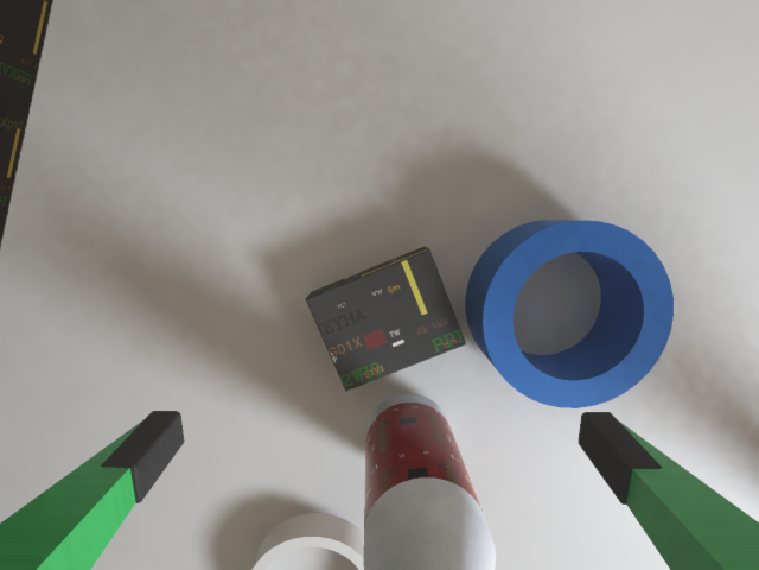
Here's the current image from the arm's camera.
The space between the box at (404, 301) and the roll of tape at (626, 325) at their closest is 8 mm.
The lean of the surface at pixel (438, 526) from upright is 27 degrees.
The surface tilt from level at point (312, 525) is 90 degrees.
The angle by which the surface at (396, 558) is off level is 63 degrees.
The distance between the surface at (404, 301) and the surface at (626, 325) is 136 mm.
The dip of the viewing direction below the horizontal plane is 81 degrees.
